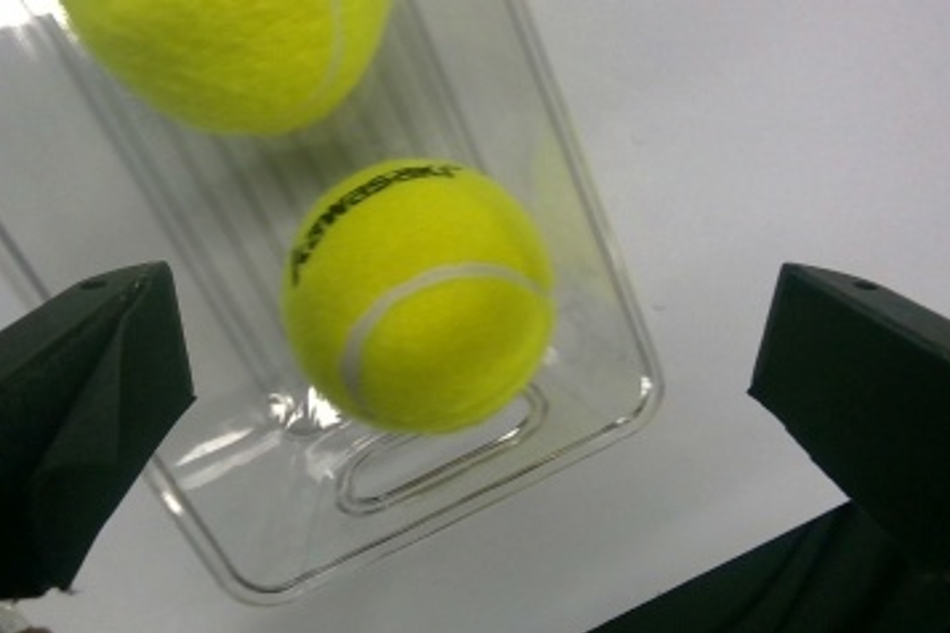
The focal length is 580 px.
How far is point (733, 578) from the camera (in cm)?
23.4
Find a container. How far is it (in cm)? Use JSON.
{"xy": [91, 190], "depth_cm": 16.3}
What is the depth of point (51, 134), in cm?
15.8
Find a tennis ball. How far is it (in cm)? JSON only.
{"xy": [246, 65], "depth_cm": 10.9}
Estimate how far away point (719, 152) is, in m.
0.187
